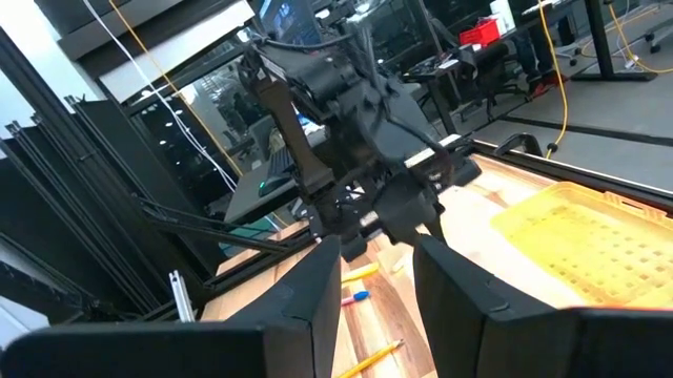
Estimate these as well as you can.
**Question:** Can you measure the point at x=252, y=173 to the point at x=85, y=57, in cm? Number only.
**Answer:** 270.3

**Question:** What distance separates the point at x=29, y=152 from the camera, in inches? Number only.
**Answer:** 87.1

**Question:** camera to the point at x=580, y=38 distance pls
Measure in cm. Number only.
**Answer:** 345.8

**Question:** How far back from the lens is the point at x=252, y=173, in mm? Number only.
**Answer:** 1522

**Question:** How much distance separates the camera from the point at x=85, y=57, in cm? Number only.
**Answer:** 304.3

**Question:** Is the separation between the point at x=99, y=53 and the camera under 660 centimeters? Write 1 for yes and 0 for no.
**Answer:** 1

